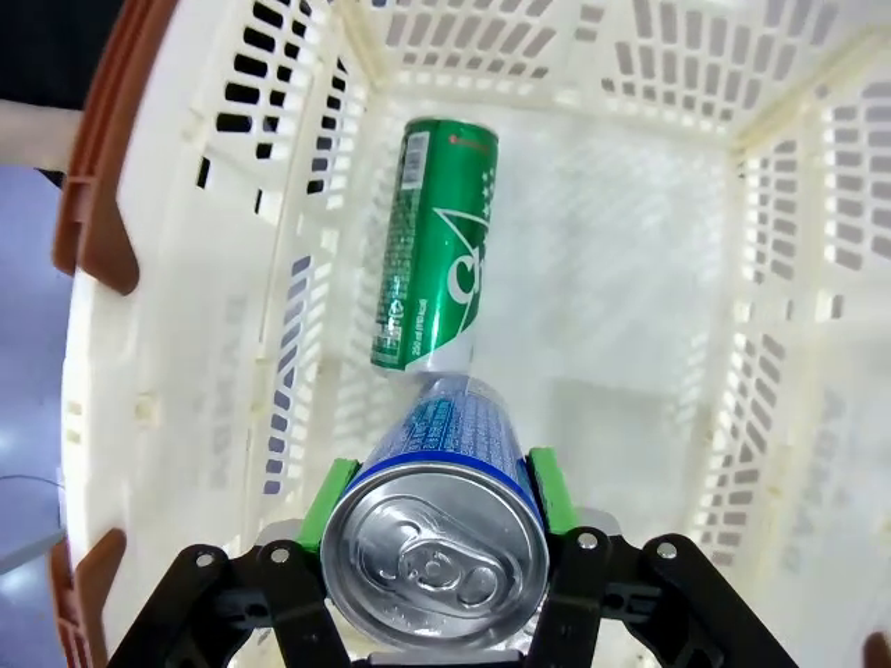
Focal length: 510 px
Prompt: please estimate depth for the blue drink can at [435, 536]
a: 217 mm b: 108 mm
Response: b

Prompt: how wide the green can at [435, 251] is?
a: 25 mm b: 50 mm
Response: b

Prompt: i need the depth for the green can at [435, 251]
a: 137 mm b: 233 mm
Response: b

